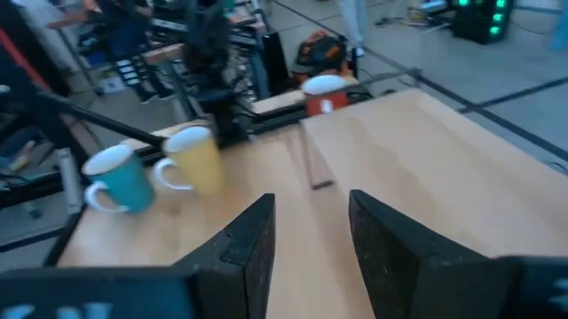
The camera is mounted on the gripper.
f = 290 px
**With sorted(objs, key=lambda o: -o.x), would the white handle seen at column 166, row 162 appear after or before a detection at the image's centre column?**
after

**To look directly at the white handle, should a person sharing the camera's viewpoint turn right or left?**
left

